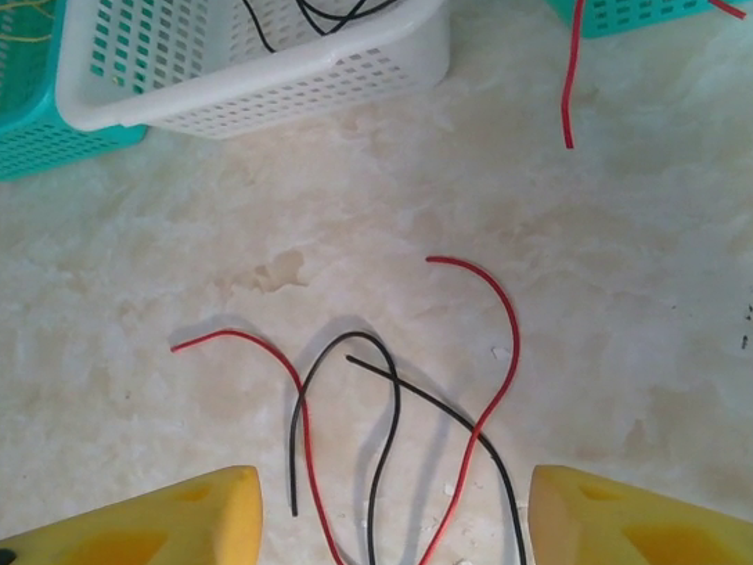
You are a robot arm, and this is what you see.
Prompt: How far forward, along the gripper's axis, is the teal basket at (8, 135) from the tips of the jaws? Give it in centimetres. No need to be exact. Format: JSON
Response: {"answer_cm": 31}

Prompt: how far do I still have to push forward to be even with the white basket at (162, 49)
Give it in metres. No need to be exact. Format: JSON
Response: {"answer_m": 0.37}

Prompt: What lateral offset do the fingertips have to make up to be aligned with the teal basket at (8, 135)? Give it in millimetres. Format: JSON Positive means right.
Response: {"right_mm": -263}

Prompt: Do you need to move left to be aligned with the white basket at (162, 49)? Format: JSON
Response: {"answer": true}

